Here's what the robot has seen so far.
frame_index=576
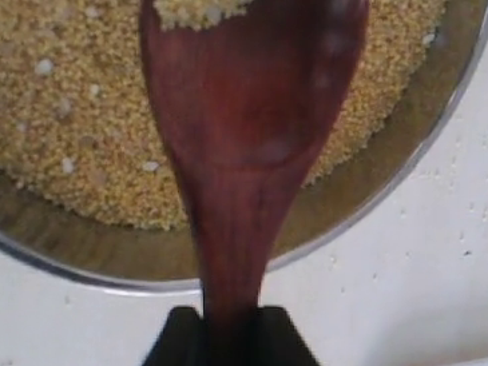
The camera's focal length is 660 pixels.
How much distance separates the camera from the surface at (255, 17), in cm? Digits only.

10.1

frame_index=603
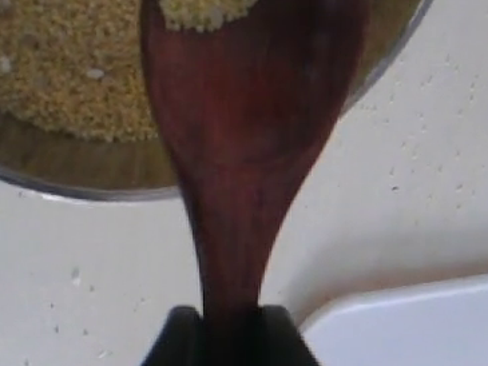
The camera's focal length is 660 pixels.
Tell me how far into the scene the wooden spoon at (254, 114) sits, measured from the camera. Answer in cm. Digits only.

10.4

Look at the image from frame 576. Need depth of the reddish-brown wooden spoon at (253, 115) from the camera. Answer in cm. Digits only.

10.4

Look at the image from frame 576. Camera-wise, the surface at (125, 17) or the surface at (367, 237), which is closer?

surface at (125, 17)

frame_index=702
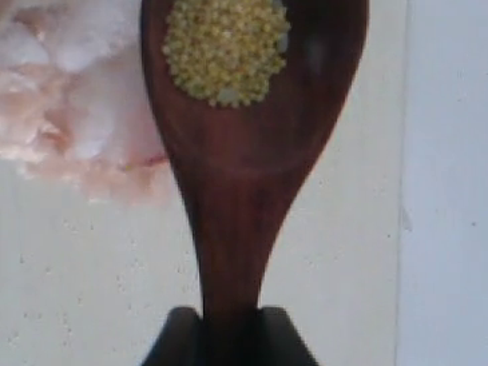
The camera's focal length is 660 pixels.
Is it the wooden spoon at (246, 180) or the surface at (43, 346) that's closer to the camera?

wooden spoon at (246, 180)

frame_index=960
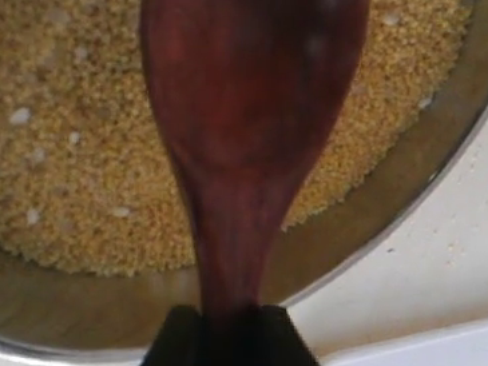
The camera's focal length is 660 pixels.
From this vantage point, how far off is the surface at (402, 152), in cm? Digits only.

16.6

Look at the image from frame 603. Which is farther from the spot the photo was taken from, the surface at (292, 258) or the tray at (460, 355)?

tray at (460, 355)

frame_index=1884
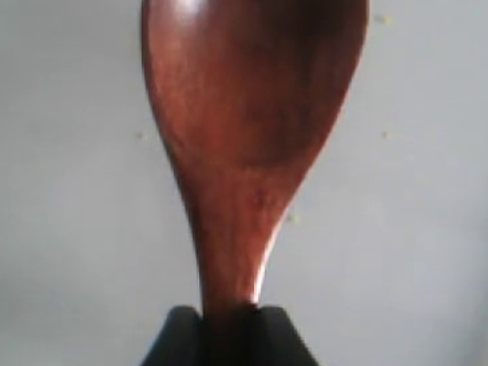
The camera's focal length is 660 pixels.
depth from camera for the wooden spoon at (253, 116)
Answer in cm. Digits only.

10.2

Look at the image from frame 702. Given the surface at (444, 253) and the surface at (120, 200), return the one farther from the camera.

surface at (444, 253)

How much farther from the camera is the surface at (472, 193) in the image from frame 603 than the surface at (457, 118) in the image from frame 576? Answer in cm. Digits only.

7.8

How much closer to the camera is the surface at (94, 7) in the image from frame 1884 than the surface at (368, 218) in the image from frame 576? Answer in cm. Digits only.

12.6

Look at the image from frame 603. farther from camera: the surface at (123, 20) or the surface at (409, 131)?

surface at (409, 131)

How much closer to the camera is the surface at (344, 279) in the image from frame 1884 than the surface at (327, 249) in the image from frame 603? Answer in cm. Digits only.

15.2

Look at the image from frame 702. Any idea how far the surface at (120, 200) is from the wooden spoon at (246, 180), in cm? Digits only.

27.1

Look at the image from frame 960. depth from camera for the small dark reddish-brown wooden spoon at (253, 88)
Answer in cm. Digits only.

10.4

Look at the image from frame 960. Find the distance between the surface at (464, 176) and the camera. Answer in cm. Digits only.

30.0

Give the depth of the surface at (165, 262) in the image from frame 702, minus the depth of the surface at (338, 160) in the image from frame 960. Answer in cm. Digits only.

23.6

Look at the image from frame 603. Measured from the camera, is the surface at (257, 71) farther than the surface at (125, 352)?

No.

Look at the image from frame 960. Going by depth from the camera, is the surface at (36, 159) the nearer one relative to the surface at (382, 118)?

Yes.

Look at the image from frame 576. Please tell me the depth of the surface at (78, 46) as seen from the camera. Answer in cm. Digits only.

14.5

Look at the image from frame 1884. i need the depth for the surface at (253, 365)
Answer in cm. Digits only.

10.0

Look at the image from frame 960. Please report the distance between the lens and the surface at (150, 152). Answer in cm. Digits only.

14.4

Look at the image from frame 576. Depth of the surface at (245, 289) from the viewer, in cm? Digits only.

10.9

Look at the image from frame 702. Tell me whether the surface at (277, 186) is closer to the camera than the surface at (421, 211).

Yes.

